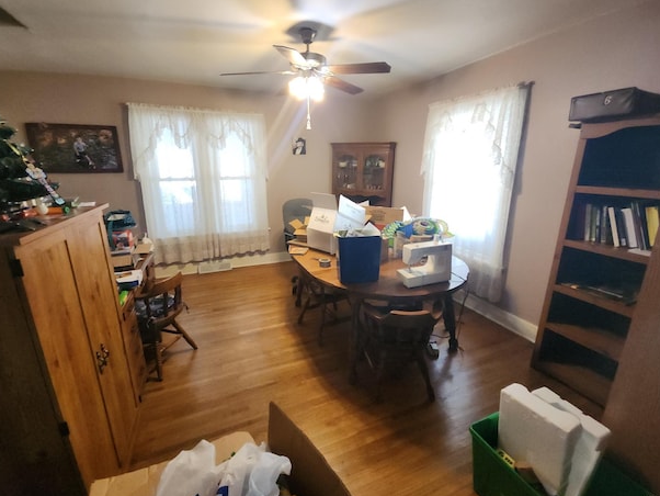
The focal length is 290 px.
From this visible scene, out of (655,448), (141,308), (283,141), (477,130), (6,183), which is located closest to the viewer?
(6,183)

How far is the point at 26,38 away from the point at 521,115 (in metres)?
3.94

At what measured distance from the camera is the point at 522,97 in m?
2.40

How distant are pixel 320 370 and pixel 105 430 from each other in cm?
130

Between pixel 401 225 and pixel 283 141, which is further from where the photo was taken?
pixel 283 141

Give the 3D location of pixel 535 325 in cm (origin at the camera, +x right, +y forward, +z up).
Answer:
(178, 256, -67)

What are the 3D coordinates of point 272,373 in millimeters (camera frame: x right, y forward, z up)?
(-428, 2147, -927)

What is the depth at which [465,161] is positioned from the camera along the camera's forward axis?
2.93m

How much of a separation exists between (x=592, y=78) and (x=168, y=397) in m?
3.61

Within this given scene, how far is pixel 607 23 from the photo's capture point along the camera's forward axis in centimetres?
191

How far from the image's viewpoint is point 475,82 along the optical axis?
282 centimetres

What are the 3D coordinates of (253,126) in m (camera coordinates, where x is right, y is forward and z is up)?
(-1.02, 3.83, 1.62)

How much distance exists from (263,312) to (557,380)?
2496 mm

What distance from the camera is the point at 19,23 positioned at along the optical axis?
6.39 ft

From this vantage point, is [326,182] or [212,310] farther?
[326,182]

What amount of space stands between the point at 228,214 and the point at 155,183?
94 cm

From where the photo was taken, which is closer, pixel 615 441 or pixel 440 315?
pixel 615 441

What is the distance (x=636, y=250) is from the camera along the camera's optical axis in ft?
5.59

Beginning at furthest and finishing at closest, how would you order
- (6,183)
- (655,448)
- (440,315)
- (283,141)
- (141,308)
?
(283,141) > (141,308) > (440,315) > (655,448) > (6,183)

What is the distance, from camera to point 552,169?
232 centimetres

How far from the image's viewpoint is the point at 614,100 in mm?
1574

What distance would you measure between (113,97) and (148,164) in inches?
30.5

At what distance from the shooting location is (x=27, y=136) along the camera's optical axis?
118 inches
